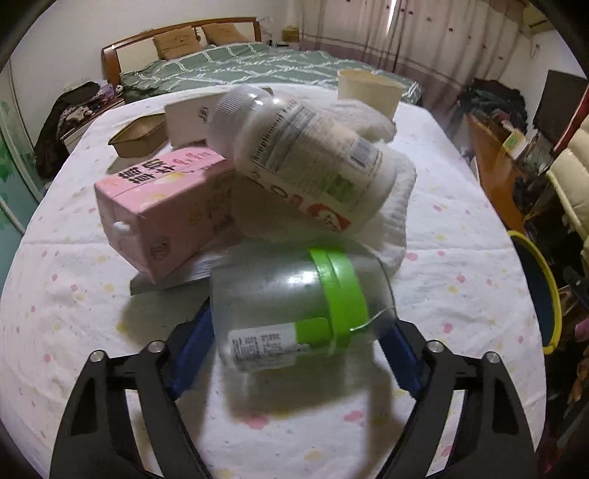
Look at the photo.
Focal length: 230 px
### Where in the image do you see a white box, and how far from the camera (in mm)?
column 188, row 122, 108 mm

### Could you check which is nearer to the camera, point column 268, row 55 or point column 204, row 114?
point column 204, row 114

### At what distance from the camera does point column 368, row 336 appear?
81 mm

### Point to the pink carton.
column 162, row 214

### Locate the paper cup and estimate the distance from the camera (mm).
column 368, row 91, 147 mm

